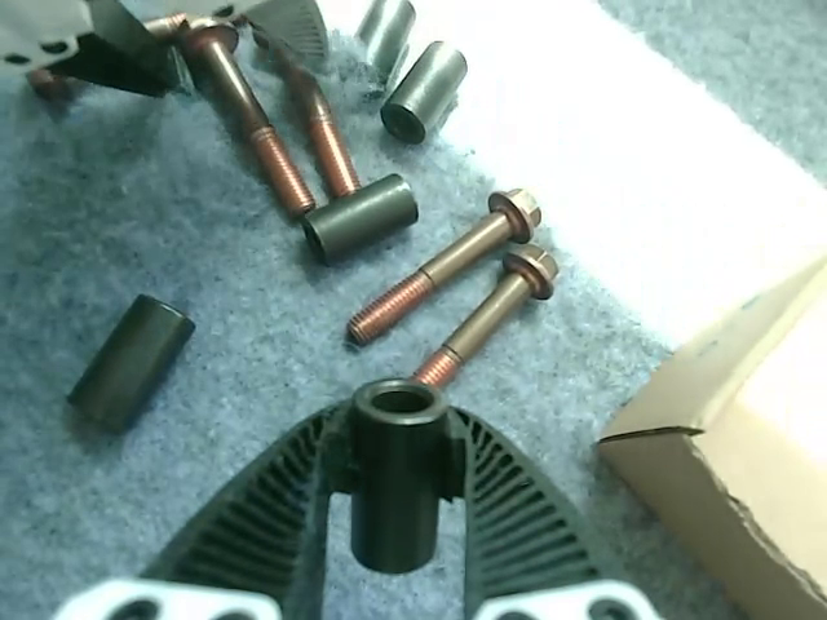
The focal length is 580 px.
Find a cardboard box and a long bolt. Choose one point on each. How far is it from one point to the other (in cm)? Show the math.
Cardboard box: pixel (753, 485), depth ≈ 19.2 cm
Long bolt: pixel (514, 213), depth ≈ 19.2 cm
Difference across the image ≈ 11.9 cm
Depth difference = 19.2 - 19.2 = 0.0 cm
Total distance = √(difference across the image² + depth difference²) = √(11.9² + 0.0²) = 11.9 cm
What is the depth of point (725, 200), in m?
0.227
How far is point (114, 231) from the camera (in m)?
0.178
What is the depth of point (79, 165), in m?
0.182
